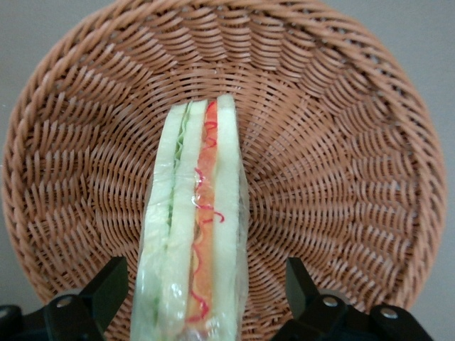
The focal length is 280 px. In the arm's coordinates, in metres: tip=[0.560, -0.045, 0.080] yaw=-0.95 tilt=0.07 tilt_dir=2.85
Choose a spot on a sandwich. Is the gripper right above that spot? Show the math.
Sandwich: at (195, 235)
Going straight down, the gripper lands at: (209, 262)
Error right in the picture ≈ -0.003 m
Error up in the picture ≈ 0.027 m
Picture right, in the arm's axes = (cos(yaw), sin(yaw)) = (cos(-0.95), sin(-0.95)) = (0.582, -0.813)
Picture up, in the arm's axes = (-sin(yaw), cos(yaw)) = (0.813, 0.582)
Move = error right × picture right + error up × picture up = -0.003 × (0.582, -0.813) + 0.027 × (0.813, 0.582) = (0.020, 0.018) m
New position = tip + move = (0.560, -0.045) + (0.020, 0.018) = (0.580, -0.027) m
Distance to move = √(0.020² + 0.018²) = 0.027 m
Lined up (within 0.02 m)? 0.027 ≥ 0.02, so no
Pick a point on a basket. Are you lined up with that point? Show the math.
Basket: at (341, 178)
Going straight down, the gripper lands at: (209, 262)
Error right in the picture ≈ 0.096 m
Error up in the picture ≈ 0.036 m
Picture right, in the arm's axes = (cos(yaw), sin(yaw)) = (cos(-0.95), sin(-0.95)) = (0.582, -0.813)
Picture up, in the arm's axes = (-sin(yaw), cos(yaw)) = (0.813, 0.582)
Move = error right × picture right + error up × picture up = 0.096 × (0.582, -0.813) + 0.036 × (0.813, 0.582) = (0.085, -0.057) m
New position = tip + move = (0.560, -0.045) + (0.085, -0.057) = (0.645, -0.102) m
Distance to move = √(0.085² + (-0.057)²) = 0.102 m
Lined up (within 0.02 m)? 0.102 ≥ 0.02, so no
